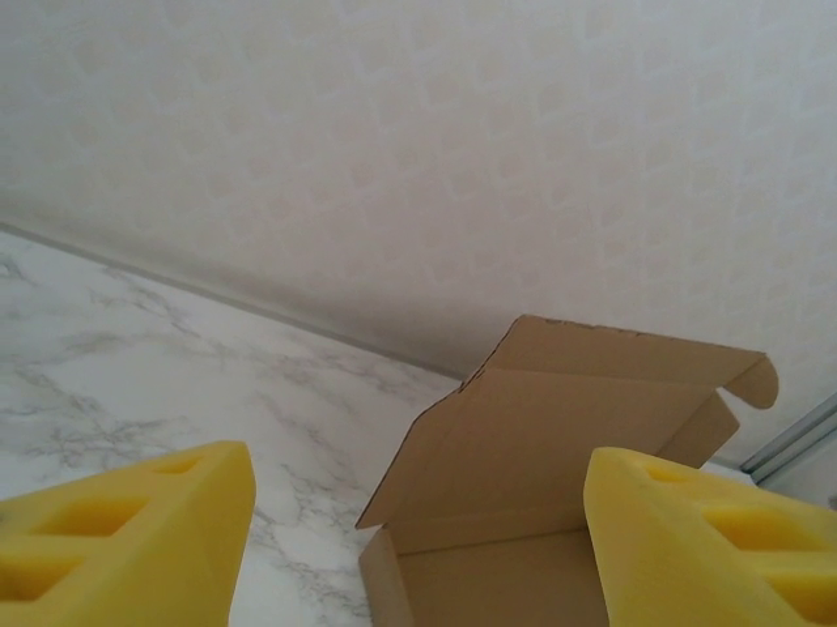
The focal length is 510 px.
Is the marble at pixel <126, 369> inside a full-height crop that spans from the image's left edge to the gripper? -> yes
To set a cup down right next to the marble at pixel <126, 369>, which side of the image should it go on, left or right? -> left
